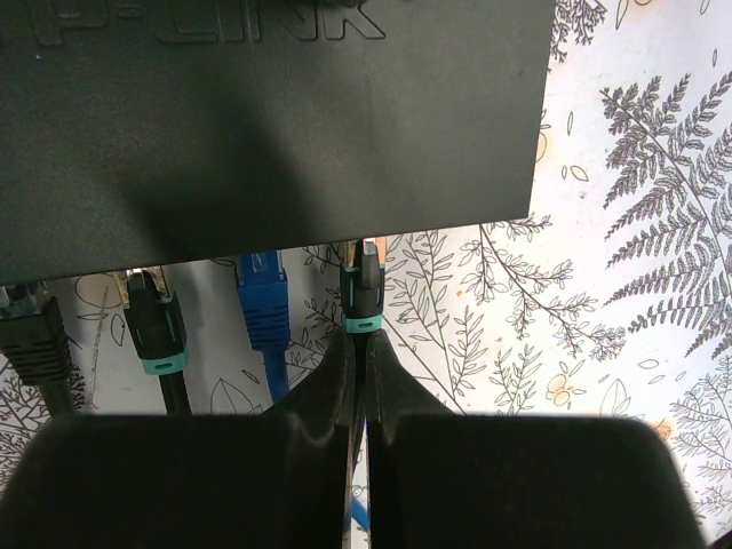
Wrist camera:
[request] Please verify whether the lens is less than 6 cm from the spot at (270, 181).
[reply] no
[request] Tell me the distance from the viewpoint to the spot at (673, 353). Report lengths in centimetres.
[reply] Measured from the camera, the spot at (673, 353) is 20.7 cm away.
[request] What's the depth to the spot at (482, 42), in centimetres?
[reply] In camera coordinates, the spot at (482, 42) has a depth of 9.7 cm.
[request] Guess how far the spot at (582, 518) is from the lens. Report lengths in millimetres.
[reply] From where the picture was taken, the spot at (582, 518) is about 30 mm away.
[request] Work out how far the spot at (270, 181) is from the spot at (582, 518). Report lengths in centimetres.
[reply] Measured in 3D, the distance from the spot at (270, 181) to the spot at (582, 518) is 8.5 cm.
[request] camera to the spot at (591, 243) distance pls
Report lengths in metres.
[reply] The distance between the lens and the spot at (591, 243) is 0.165 m.
